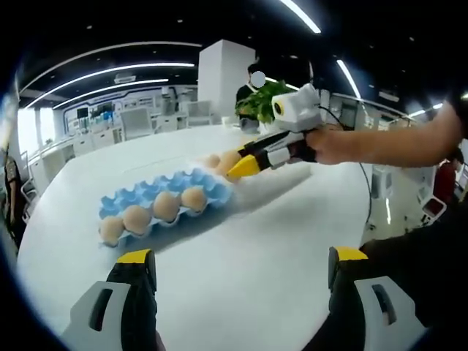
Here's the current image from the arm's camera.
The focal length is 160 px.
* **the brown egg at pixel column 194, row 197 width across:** 3.8 cm.
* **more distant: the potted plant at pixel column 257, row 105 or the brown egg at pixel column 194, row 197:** The potted plant.
